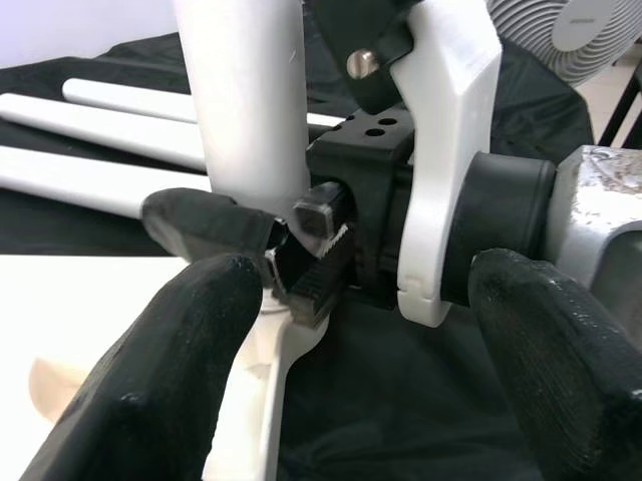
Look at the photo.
* **the surface at [321, 309] depth estimate (meters):** 0.13
* **more distant: the surface at [535, 144] or the surface at [321, 313]:** surface at [535, 144]
* **the surface at [290, 115] observed depth (meters):** 0.14
* **depth reading for the surface at [200, 335] (meters):** 0.07
* **depth at the surface at [282, 445] (meters):** 0.17
* **camera depth of the surface at [210, 208] (meters):** 0.13
* **the surface at [200, 335]–the surface at [210, 208] distance (meters):** 0.07
